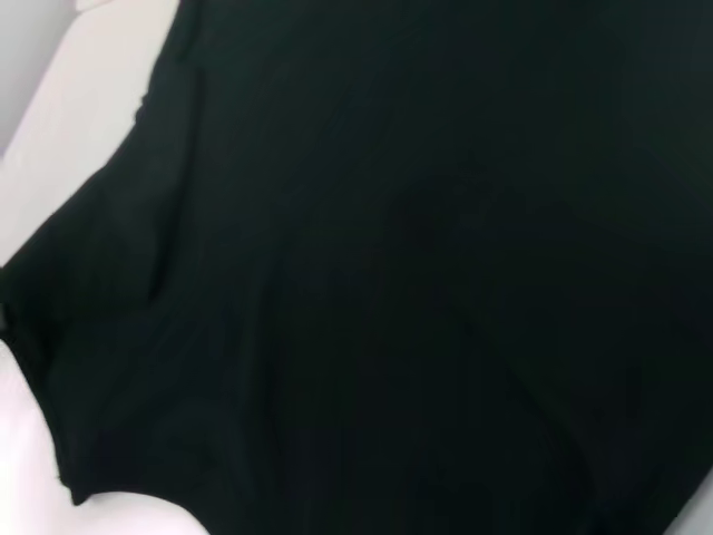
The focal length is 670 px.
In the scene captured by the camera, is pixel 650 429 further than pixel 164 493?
No

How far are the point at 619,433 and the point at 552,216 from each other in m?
0.084

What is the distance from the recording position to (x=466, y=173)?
0.947ft

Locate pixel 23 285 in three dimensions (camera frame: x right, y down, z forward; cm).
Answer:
(-24.1, 1.2, 48.4)

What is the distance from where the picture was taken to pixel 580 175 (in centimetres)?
25.4

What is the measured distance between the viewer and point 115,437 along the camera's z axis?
38.4 centimetres

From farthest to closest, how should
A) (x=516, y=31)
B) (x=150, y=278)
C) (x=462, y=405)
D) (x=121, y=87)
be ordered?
(x=121, y=87) > (x=150, y=278) > (x=516, y=31) > (x=462, y=405)

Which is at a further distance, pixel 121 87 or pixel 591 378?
pixel 121 87

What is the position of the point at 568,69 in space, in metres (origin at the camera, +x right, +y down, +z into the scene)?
(0.082, -0.080, 0.272)

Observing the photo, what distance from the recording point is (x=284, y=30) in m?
0.422

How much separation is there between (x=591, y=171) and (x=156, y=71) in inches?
14.72

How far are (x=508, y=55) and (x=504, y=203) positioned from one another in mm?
70

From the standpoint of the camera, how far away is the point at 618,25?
265mm

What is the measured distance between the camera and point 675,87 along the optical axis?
0.796 ft

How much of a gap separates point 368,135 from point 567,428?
17.5 centimetres

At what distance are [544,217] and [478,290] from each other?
37 mm

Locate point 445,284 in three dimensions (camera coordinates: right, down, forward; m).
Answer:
(0.034, 0.006, 0.278)

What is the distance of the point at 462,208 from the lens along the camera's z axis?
0.284 m

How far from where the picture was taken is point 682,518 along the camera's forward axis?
204 mm

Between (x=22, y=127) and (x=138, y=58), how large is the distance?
201 millimetres

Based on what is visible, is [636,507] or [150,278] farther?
[150,278]

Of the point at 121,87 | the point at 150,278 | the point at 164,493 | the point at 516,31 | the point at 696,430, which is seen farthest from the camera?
the point at 121,87

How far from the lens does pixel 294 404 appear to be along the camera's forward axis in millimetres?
308
